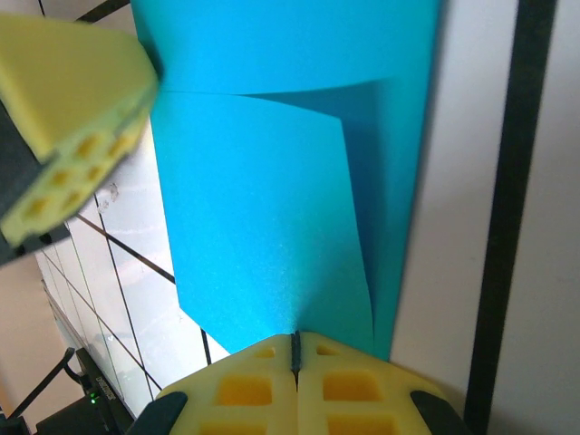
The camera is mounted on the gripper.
In camera coordinates, point (178, 99) has a depth of 3.9 in.
Between point (379, 347) and point (123, 159), the greater distance from the camera belongs to point (123, 159).
Point (386, 284) has a depth from the camera of 2.7 in.
The vector from point (379, 347) to point (123, 159) has a length of 4.9 in.
Between point (61, 381) and point (327, 99), the more distant from the lens is point (61, 381).
The distance separating point (265, 61) and point (327, 99) is roughly 0.7 in.
Point (265, 61) appears at a camera distance of 2.8 in.
